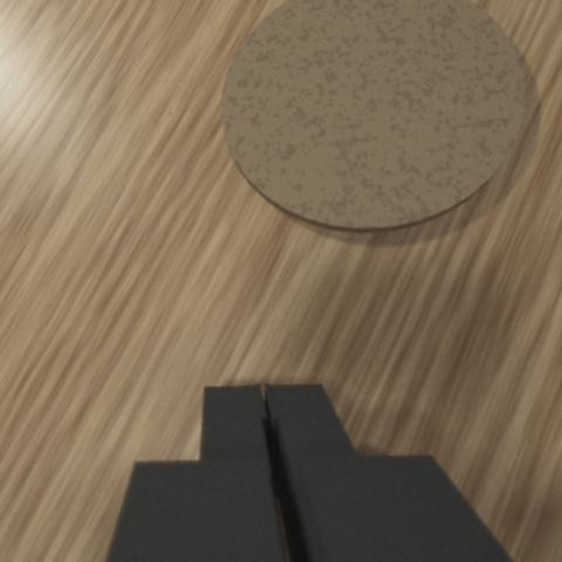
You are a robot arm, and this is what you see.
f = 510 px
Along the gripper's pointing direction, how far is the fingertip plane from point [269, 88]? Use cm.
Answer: 5.4 cm
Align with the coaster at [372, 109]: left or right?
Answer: right
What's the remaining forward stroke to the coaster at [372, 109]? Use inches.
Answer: 1.7 in
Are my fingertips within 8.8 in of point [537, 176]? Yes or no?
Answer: yes
